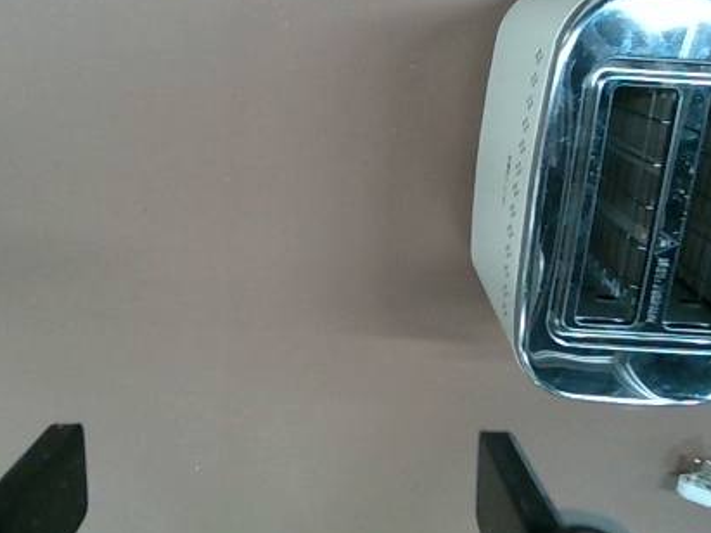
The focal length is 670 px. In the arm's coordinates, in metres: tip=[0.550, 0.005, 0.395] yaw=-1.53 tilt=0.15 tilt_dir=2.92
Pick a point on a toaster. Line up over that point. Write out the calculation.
Toaster: at (656, 118)
Where the gripper would land: (331, 149)
Offset right in the image ≈ 0.187 m
Offset up in the image ≈ 0.046 m
Image right, in the arm's axes = (cos(yaw), sin(yaw)) = (cos(-1.53), sin(-1.53)) = (0.041, -0.999)
Image up, in the arm's axes = (-sin(yaw), cos(yaw)) = (0.999, 0.041)
Move = offset right × image right + offset up × image up = 0.187 × (0.041, -0.999) + 0.046 × (0.999, 0.041) = (0.054, -0.185) m
Target = tip + move = (0.550, 0.005) + (0.054, -0.185) = (0.604, -0.180) m
Length of the move = √(0.054² + (-0.185)²) = 0.193 m
Already lined up (within 0.02 m)? 0.193 ≥ 0.02, so no
